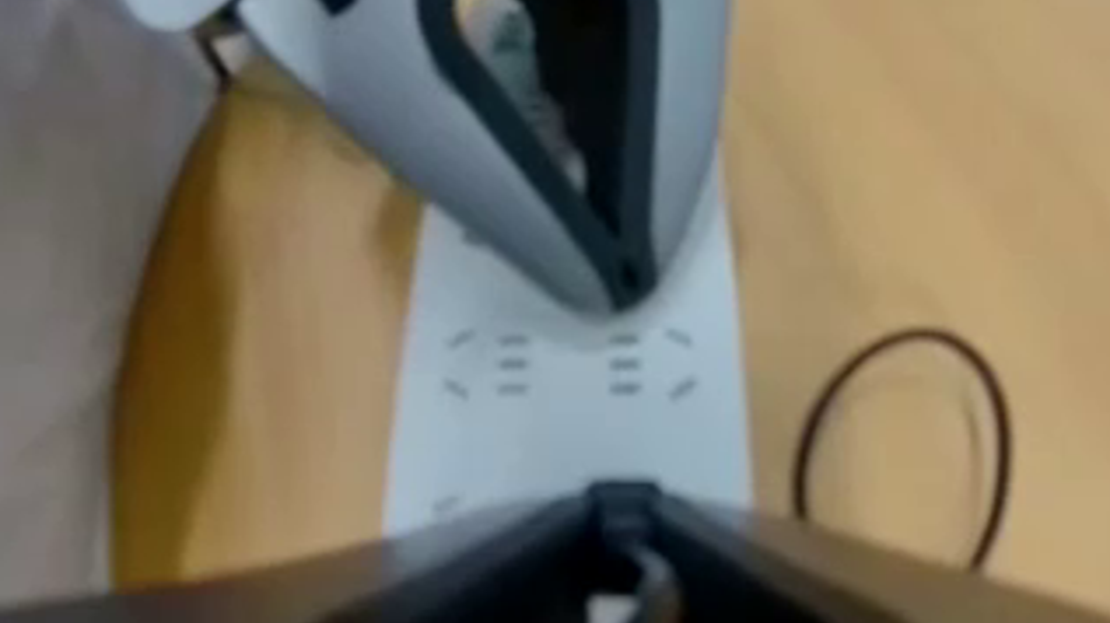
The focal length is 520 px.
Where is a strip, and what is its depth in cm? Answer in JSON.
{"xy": [540, 379], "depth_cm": 13.7}
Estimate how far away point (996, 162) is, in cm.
19.3
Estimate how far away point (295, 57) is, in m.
0.097
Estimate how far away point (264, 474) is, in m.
0.146
